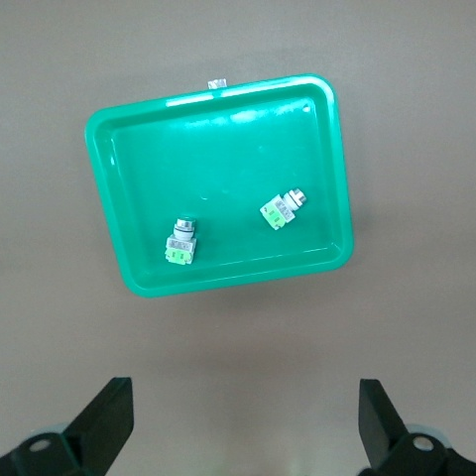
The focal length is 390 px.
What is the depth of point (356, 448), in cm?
65.6
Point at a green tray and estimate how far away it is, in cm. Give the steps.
Position in the image: (205, 156)
Edge pixels: (104, 208), (345, 167)
Span in the image = √((345 - 104)² + (208 - 167)²) = 244 px
Actual span ≈ 32.9 cm
Depth = focal length × actual span / span in the image = 390 × 32.9 / 244 = 52.6 cm
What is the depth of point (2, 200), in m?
0.547
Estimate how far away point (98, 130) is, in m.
0.498
